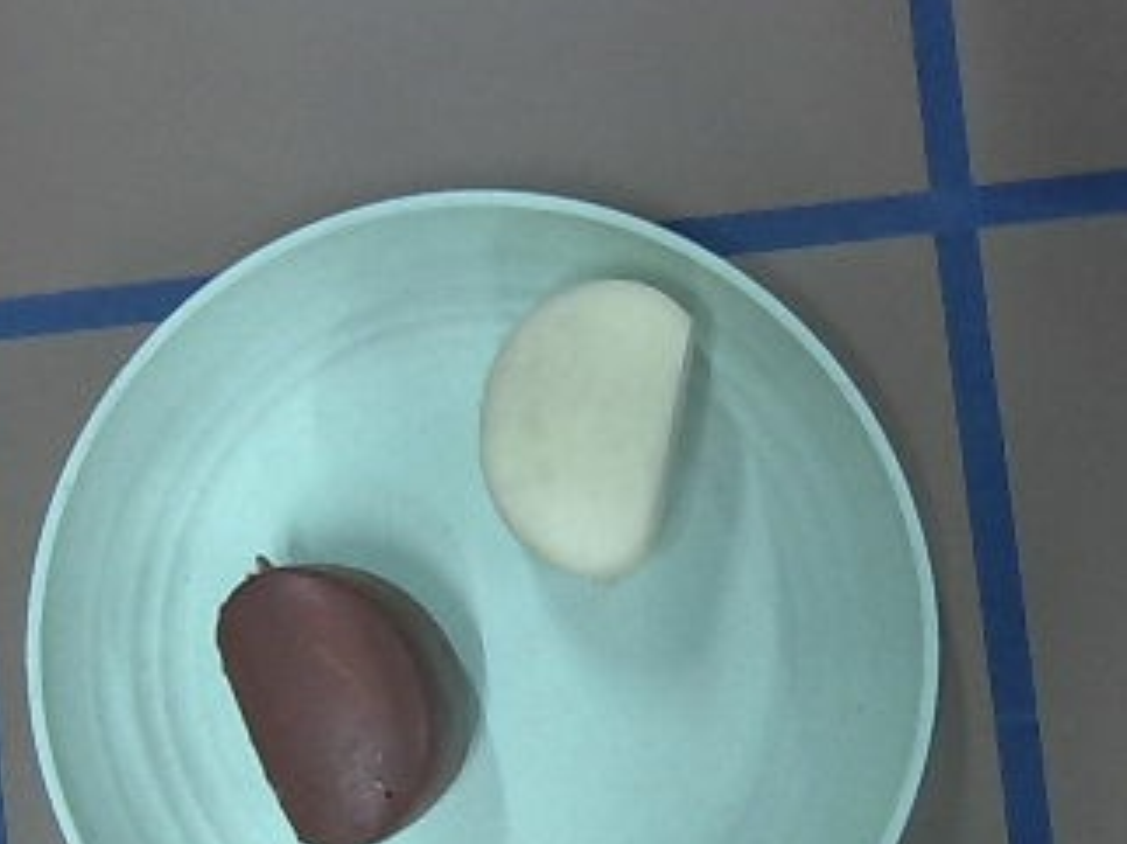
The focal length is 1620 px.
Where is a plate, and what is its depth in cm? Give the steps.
Pixel: (673, 810)
Edges: (29, 651), (936, 651)
Span in pixels = 936 − 29 = 907 px
Actual span ≈ 20.0 cm
Distance = focal length × actual span / span in pixels = 1620 × 20.0 / 907 = 35.7 cm
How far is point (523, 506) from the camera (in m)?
0.339
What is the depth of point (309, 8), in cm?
38.8
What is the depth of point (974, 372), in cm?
37.5
